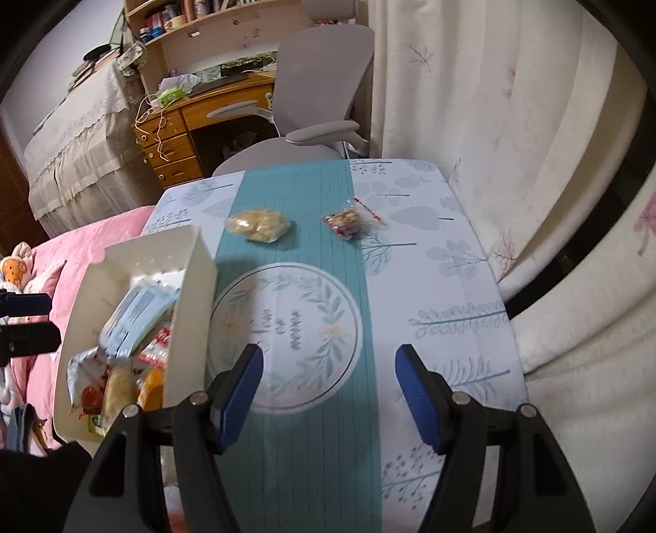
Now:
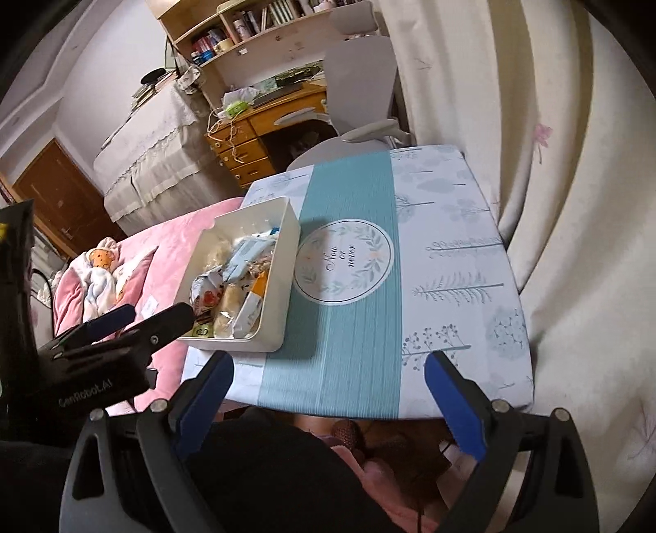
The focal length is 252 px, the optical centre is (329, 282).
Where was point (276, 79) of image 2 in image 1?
[222, 67]
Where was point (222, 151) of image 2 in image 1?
[147, 146]
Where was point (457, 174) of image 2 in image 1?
[442, 203]
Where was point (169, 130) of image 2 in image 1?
[97, 117]
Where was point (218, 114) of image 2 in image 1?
[152, 101]
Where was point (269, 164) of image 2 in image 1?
[197, 164]
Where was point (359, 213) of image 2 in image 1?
[306, 254]
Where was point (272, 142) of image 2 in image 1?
[202, 139]
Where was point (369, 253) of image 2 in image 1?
[323, 326]
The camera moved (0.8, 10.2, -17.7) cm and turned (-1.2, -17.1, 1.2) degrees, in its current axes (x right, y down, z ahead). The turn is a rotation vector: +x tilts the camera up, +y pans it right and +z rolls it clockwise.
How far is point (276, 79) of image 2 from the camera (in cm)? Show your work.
Same point in image 1: (222, 67)
Lens distortion: too large to triangulate
Depth by eye ≈ 126.8 cm
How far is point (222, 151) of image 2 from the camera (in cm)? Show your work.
Same point in image 1: (147, 146)
Lens distortion: too large to triangulate
Depth by eye ≈ 137.5 cm
